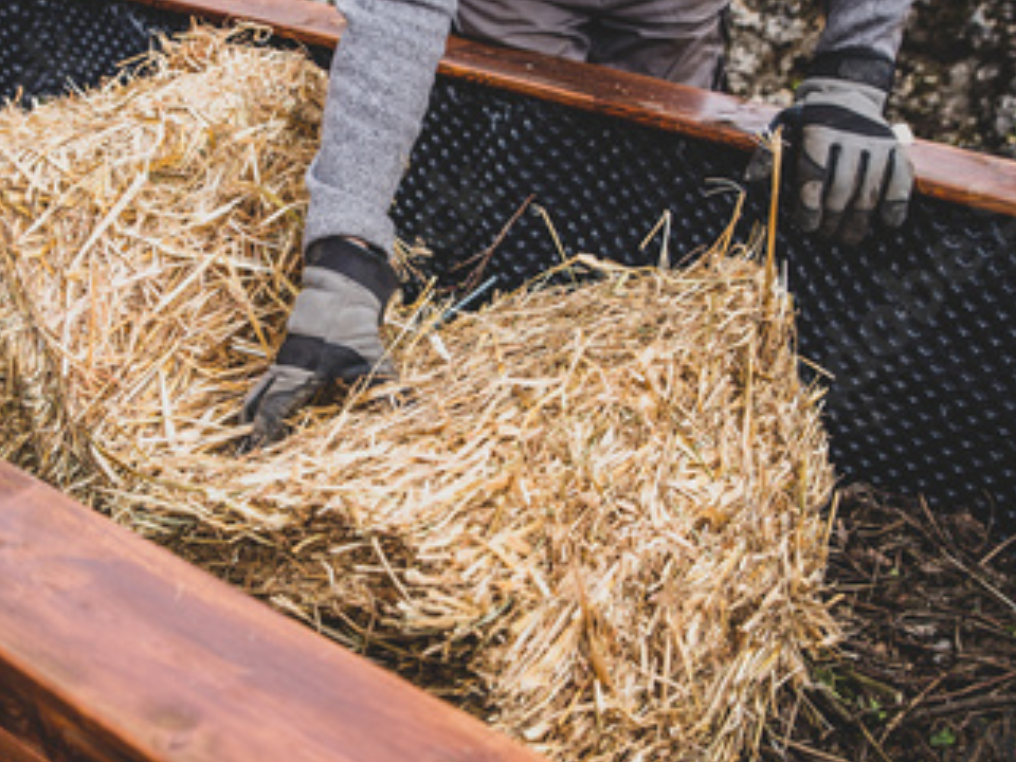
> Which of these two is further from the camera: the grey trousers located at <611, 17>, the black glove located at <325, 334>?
The grey trousers
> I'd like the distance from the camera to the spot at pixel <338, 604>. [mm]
933 mm
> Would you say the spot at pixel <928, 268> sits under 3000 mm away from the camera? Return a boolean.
True
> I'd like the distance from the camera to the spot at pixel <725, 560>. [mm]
1044 mm
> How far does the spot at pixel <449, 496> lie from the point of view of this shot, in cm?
92.0 cm
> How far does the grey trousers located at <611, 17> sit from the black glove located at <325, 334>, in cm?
63.2 cm
